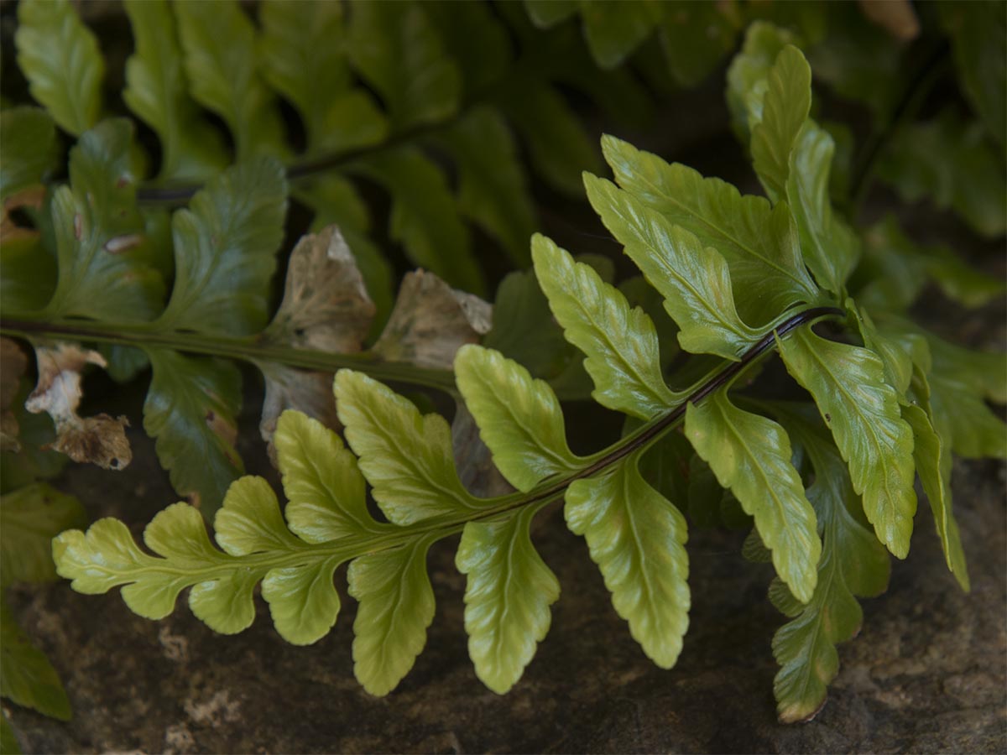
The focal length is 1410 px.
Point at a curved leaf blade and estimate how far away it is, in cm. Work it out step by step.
Pixel: (861, 427)
Opposite edges: (806, 328), (907, 552)
Size in the image = √((907 - 806)² + (552 - 328)²) = 246 px
Real size ≈ 2.5 cm
Distance from the camera = focal length × real size / size in the image = 1410 × 2.5 / 246 = 14.3 cm
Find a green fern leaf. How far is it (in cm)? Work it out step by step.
Pixel: (834, 580)
Opposite edges: (806, 719), (810, 408)
Size in the image = √((810 - 806)² + (719 - 408)²) = 311 px
Real size ≈ 3.4 cm
Distance from the camera = focal length × real size / size in the image = 1410 × 3.4 / 311 = 15.4 cm
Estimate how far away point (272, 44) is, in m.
0.193
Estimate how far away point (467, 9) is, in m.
0.211
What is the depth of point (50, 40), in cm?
17.7
